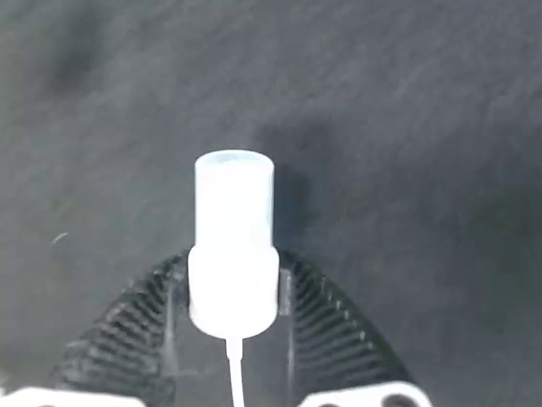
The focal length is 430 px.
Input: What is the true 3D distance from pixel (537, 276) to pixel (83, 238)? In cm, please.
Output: 14.4 centimeters.
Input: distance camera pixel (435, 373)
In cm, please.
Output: 16.3 centimeters.
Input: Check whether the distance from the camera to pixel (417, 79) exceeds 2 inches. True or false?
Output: True.
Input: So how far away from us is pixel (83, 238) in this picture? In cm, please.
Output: 14.0 centimeters.
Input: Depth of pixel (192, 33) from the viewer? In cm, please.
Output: 10.7 centimeters.
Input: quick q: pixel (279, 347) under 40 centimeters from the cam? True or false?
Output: True.
